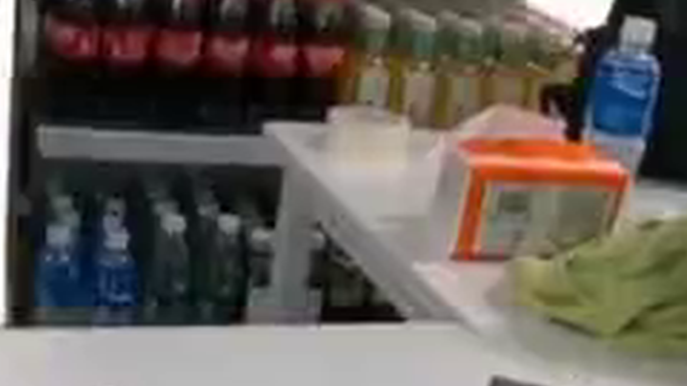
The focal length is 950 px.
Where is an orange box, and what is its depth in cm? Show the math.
Position in the image: (525, 193)
Edges: (433, 198), (622, 198)
Size in pixels = 622 − 433 = 189 px
Real size ≈ 16.2 cm
Distance from the camera = focal length × real size ÷ size in pixels = 950 × 16.2 ÷ 189 = 81.4 cm
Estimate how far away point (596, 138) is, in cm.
95.5
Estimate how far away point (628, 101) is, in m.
0.939
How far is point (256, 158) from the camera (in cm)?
135.7
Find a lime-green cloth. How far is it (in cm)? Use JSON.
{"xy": [634, 287], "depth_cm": 68.2}
